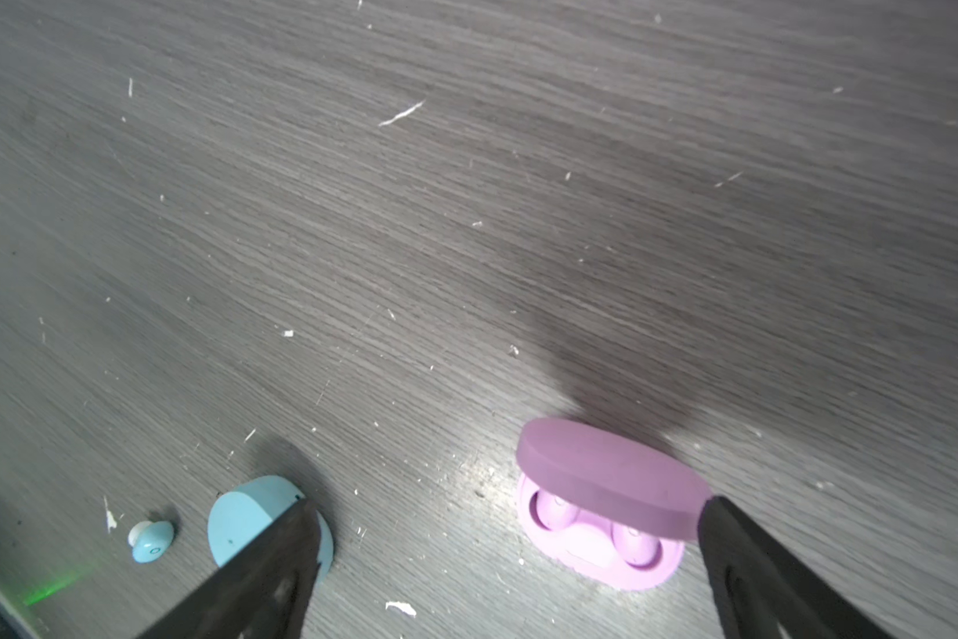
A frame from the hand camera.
Query: Turning the photo upside down by spinning it 180 degrees, on which side would the tiny pale pink plastic earbud at pixel column 636, row 545 appear, right or left?
Result: Left.
Query: Is it true that the tiny pale pink plastic earbud at pixel column 636, row 545 is anywhere but the right half of the image?
Result: No.
